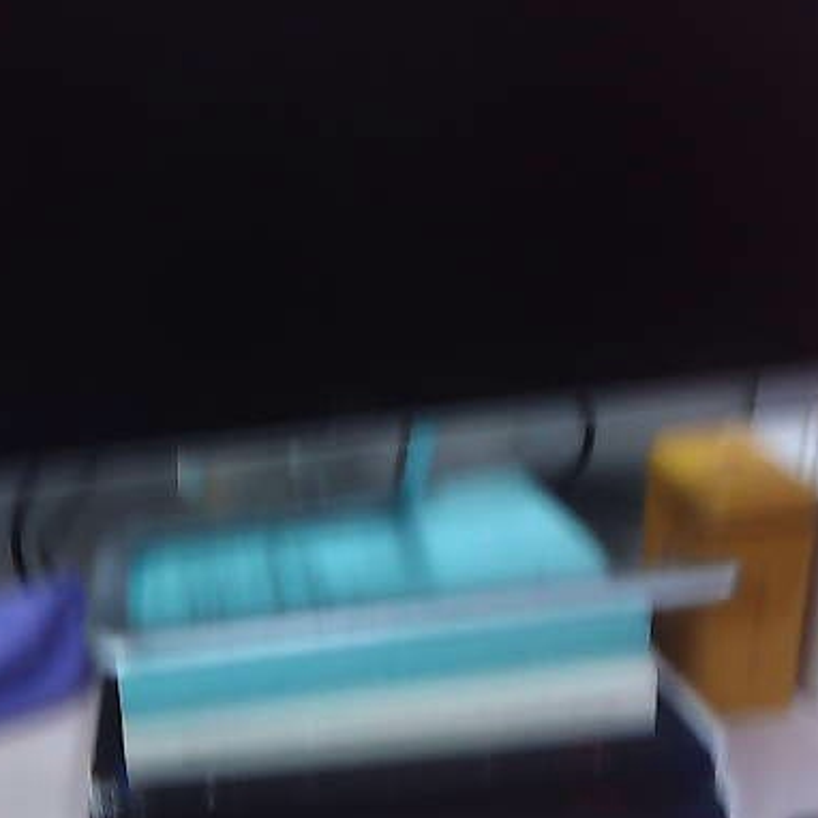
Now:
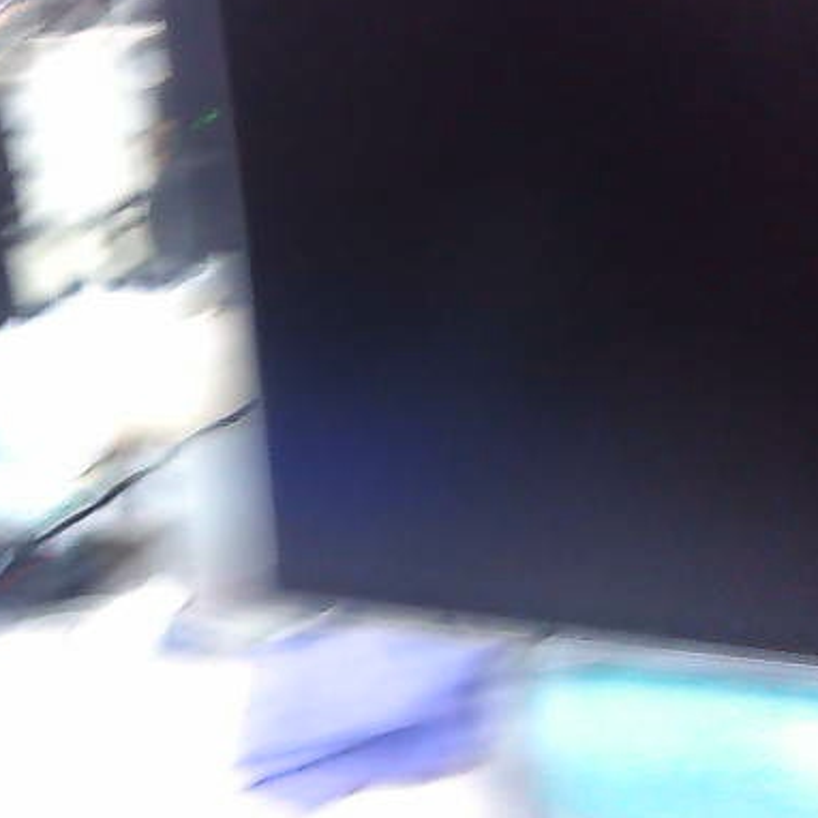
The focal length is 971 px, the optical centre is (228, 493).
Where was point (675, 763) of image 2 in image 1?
[216, 589]
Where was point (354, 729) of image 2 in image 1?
out of view
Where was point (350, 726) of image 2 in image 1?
out of view
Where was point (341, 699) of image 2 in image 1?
out of view
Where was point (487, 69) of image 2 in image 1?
out of view
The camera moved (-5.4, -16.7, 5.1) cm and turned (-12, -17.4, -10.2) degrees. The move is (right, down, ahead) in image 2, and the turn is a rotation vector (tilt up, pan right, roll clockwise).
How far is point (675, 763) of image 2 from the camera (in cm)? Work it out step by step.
Match in image 1: (216, 589)
Lens distortion: small
Without the rotation = (216, 589) rotated by (12, 17.4, 10.2) degrees = (520, 408)
Parallax in y = 408 - 763 = -355 px
Pixels from centre = 408 - 493 = -85 px
Depth = (focal length · move down - pixels from centre · move ahead) / parallax = (971 · (-16.7) - (-85) · 5.1) / (-355) = (-16215.7 - (-433.5)) / (-355) = -15782.2 / (-355) = 44.5 cm
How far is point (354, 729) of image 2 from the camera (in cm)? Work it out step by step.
Match in image 1: out of view, so can't triangulate
Depth ≈ 56.4 cm
